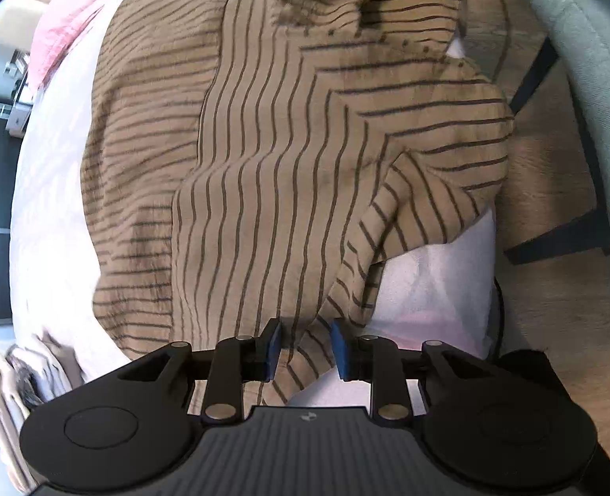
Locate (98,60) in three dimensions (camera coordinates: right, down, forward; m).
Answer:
(-0.242, -0.220, 0.231)

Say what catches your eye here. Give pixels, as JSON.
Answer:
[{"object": "white sheet", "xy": [50, 182]}, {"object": "pink pillow", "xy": [58, 36]}]

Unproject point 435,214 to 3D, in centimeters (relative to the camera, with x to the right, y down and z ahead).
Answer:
(6.7, -1.8, 14.5)

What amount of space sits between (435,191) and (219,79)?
174 millimetres

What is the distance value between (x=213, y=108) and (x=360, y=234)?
0.143 m

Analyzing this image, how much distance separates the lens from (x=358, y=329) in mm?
160

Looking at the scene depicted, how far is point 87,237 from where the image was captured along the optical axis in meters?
0.326

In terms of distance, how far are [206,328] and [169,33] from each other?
248 millimetres

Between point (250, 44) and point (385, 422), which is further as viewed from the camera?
point (250, 44)

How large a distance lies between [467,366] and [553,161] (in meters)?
0.802

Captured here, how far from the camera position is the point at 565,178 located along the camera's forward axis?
1.752 feet

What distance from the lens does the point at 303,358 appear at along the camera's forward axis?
16.6 cm

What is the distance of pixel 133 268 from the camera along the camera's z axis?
0.721ft

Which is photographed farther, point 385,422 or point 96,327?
point 96,327

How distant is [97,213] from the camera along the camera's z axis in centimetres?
24.2

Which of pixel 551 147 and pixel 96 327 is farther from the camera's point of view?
pixel 551 147

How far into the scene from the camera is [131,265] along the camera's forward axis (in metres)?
0.220

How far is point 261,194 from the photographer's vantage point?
0.180m
